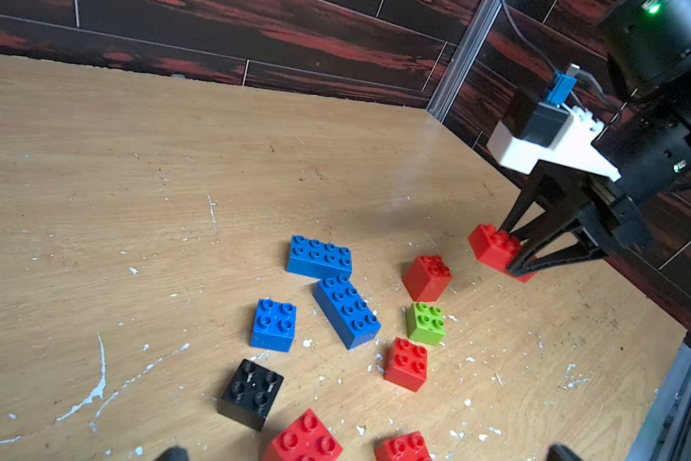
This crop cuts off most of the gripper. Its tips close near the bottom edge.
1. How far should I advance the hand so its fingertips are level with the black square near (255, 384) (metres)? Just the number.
0.117
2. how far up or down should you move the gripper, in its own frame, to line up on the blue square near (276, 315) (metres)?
down 0.080
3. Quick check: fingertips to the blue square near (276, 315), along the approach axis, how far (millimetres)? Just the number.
172
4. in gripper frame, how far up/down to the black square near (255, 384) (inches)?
down 3.7
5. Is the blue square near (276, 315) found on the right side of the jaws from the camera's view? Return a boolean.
False
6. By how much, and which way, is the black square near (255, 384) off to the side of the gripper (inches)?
left 2.6
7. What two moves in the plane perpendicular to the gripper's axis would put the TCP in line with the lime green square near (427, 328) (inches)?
right 2.7 and down 4.9
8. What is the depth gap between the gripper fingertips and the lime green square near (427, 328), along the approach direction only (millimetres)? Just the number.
214
